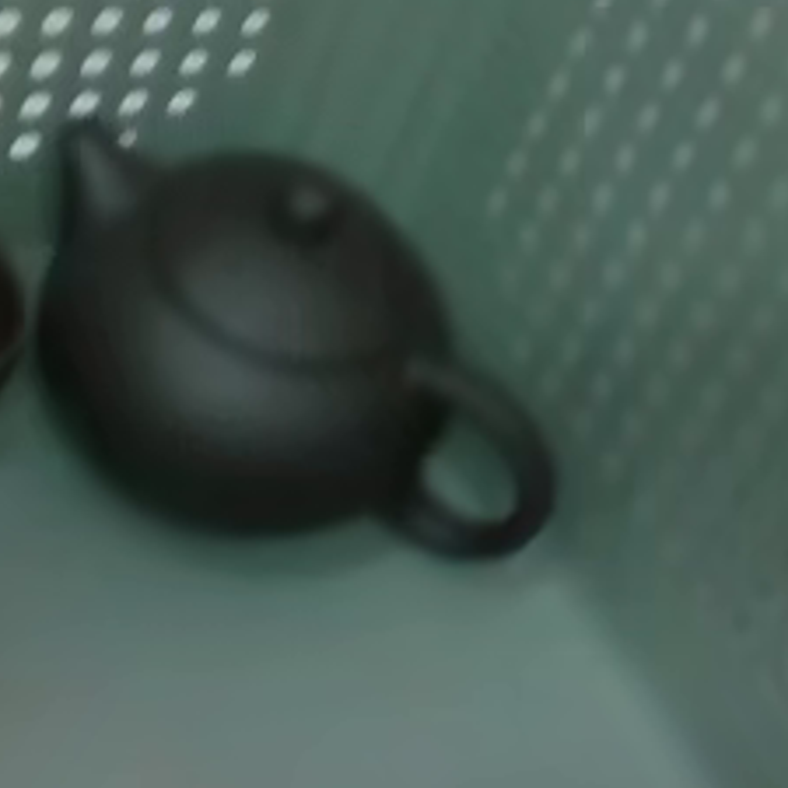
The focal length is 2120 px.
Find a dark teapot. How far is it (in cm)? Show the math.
Pixel: (246, 341)
Edge pixels: (43, 305), (501, 389)
Size in pixels = √((501 − 43)² + (389 − 305)²) = 466 px
Real size ≈ 9.3 cm
Depth = focal length × real size ÷ size in pixels = 2120 × 9.3 ÷ 466 = 42.3 cm
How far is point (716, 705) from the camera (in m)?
0.41
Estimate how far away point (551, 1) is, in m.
0.42
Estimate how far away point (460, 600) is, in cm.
42.7
